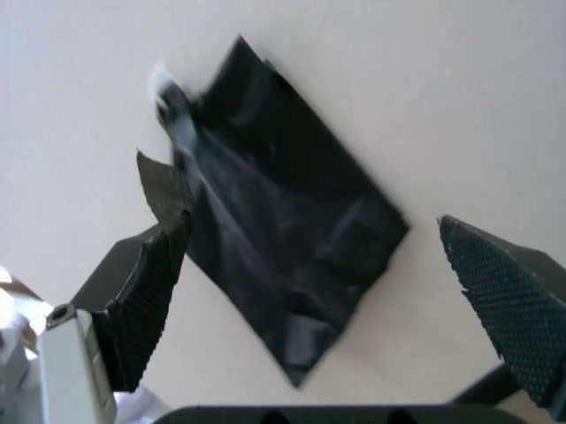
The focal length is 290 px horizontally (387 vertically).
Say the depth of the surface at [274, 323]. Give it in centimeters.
around 48.8 cm
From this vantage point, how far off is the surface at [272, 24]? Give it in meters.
around 0.430 m
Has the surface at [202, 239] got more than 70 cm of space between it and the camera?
no
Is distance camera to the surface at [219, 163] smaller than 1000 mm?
yes
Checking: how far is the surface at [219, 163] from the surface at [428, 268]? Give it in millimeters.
around 388 mm
